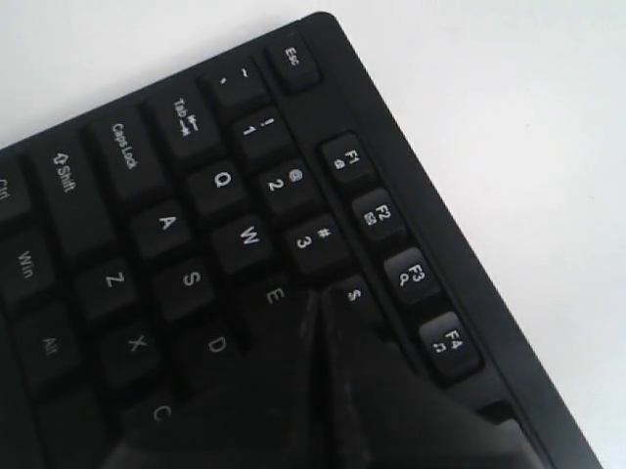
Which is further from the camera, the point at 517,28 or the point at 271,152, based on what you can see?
the point at 517,28

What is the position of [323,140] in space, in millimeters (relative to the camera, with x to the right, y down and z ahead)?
(3, -23, 144)

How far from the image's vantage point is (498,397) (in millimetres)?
122

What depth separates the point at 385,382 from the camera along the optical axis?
74mm

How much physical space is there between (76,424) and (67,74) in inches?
4.44

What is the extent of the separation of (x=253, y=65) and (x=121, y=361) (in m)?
0.093

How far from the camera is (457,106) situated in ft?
0.535

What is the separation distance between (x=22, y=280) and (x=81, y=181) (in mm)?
32

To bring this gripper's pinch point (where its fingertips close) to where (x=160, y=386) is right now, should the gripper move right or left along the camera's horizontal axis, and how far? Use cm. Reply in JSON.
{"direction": "left", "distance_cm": 4.0}

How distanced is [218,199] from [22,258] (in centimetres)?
5.7

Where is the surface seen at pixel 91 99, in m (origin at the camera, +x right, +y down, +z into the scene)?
(-0.074, -0.039, 0.164)

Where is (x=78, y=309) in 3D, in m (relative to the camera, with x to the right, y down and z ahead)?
(-0.063, 0.025, 0.132)

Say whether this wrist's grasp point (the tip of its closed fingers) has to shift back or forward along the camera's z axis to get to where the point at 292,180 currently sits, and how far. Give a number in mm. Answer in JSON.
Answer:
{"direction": "forward", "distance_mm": 19}

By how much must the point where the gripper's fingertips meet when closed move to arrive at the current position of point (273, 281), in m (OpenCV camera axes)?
(-0.012, -0.016, 0.011)

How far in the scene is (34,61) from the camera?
168 millimetres

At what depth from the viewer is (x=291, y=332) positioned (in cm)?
9.2

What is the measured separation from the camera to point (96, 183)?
0.462 ft

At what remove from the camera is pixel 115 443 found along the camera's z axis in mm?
121

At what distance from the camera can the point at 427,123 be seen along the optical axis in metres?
0.161

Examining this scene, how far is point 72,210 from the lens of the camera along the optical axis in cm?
13.9

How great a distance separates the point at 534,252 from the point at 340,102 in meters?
0.075

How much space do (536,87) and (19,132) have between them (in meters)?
0.174

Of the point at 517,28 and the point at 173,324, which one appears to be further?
the point at 517,28

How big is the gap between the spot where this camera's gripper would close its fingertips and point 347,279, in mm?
21

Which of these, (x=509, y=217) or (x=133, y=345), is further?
(x=509, y=217)
